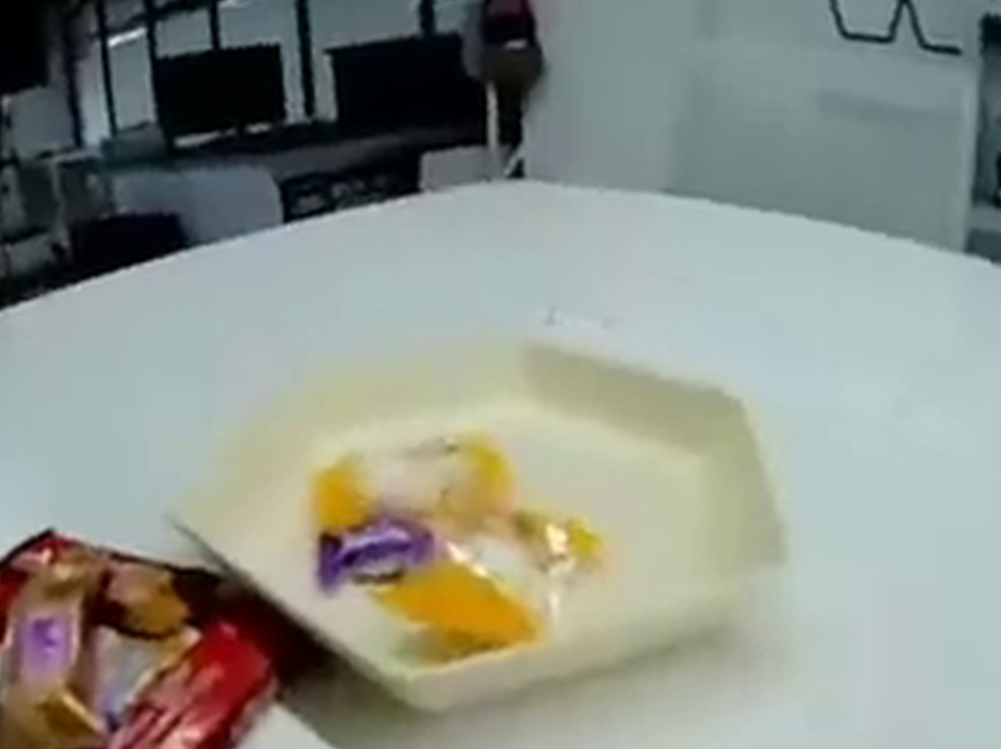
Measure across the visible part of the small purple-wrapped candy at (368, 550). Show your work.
Actual span ≈ 3.7 cm
Endpoints: (317, 559), (431, 540)
Span in the image = √((431 − 317)² + (559 − 540)²) = 116 px
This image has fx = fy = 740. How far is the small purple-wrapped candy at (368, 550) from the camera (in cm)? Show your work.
Distance = focal length × actual span / span in the image = 740 × 3.7 / 116 = 23.6 cm
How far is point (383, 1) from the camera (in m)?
3.269
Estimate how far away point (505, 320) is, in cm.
48.5
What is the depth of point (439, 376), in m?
0.341
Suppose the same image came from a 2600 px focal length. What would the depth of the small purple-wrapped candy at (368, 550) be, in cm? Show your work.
Distance = focal length × actual span / span in the image = 2600 × 3.7 / 116 = 82.9 cm
